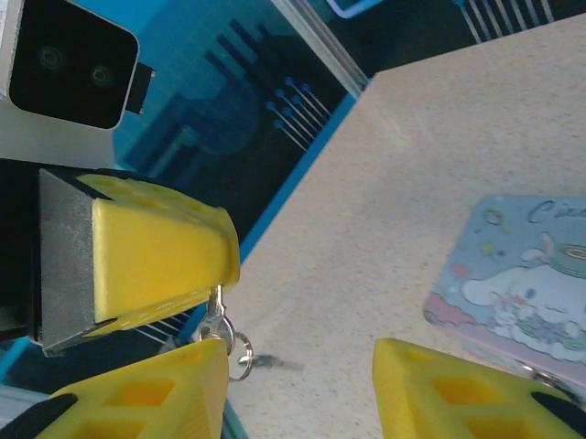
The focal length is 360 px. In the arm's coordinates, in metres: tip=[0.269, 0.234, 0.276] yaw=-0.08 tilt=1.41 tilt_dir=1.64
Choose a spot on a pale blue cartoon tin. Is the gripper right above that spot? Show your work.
Pale blue cartoon tin: at (509, 292)
Spot straight below the gripper: below the picture
Gap right in the picture: about 0.038 m
Gap up in the picture: about 0.118 m
Picture right, in the arm's axes = (cos(yaw), sin(yaw)) = (cos(-0.08), sin(-0.08)) = (0.997, -0.080)
Picture up, in the arm's axes = (-sin(yaw), cos(yaw)) = (0.080, 0.997)
Move = gap right * picture right + gap up * picture up = 0.038 * (0.997, -0.080) + 0.118 * (0.080, 0.997) = (0.047, 0.115) m
New position = tip + move = (0.269, 0.234) + (0.047, 0.115) = (0.316, 0.349) m
Distance to move = sqrt(0.047^2 + 0.115^2) = 0.124 m
Lined up (within 0.02 m)? 0.124 >= 0.02, so no
